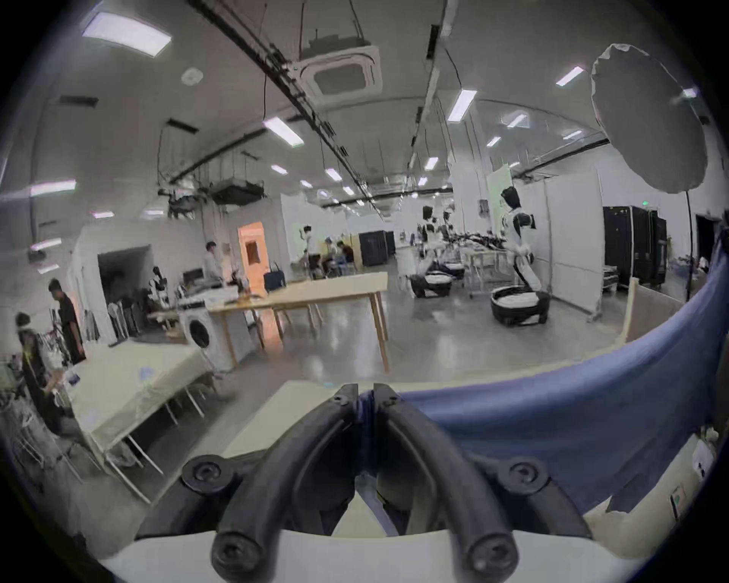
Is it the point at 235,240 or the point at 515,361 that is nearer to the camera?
the point at 515,361

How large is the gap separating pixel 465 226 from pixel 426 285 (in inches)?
108.70

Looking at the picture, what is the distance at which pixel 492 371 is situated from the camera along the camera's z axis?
1.477 meters

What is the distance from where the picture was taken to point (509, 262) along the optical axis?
2115 millimetres

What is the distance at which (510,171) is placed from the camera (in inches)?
96.76

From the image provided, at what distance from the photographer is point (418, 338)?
2310 mm

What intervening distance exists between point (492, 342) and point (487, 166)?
5.019 m

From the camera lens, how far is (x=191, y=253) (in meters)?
5.577

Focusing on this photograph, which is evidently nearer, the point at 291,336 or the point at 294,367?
the point at 294,367

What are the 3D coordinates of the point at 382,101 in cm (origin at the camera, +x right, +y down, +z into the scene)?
(50.0, -528.7, 445.0)

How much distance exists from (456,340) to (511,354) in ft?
2.006

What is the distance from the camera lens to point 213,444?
100.1 centimetres

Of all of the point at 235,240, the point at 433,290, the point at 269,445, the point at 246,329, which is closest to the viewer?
the point at 269,445

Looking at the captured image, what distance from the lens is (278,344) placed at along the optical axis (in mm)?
2660

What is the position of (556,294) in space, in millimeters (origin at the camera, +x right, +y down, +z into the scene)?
(2829, 37, 2377)

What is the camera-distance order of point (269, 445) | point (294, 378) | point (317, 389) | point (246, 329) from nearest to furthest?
point (269, 445), point (317, 389), point (294, 378), point (246, 329)

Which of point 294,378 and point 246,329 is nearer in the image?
point 294,378

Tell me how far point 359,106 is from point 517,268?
5.914m

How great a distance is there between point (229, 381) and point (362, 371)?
1370mm

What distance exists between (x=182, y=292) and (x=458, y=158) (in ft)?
21.255

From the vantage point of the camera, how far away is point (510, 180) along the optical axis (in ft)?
8.253

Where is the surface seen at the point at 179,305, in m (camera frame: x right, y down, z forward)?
(-2.114, 0.150, 1.874)

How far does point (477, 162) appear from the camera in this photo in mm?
4519
